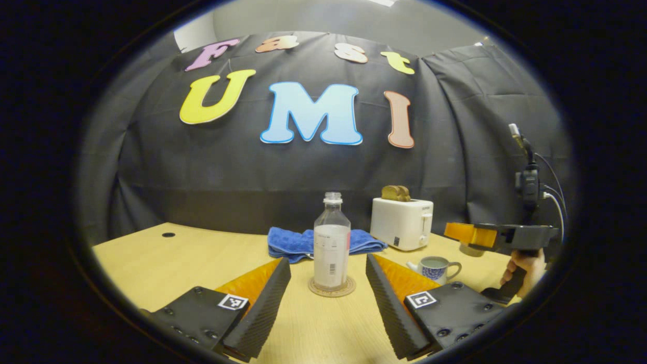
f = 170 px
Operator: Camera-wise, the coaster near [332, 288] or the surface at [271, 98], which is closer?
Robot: The coaster near [332, 288]
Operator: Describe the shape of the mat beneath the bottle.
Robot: Round and flat
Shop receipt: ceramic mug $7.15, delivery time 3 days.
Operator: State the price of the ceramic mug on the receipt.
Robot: $7.15
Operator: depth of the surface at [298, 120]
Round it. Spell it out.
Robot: Fifty-nine centimetres
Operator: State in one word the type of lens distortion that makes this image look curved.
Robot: Fisheye
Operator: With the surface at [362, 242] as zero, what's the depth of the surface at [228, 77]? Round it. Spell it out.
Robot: Thirteen centimetres
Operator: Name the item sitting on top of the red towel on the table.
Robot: The towel on the table is blue, not red, and nothing is clearly resting on top of it.
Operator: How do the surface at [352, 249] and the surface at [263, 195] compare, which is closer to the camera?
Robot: The surface at [352, 249]
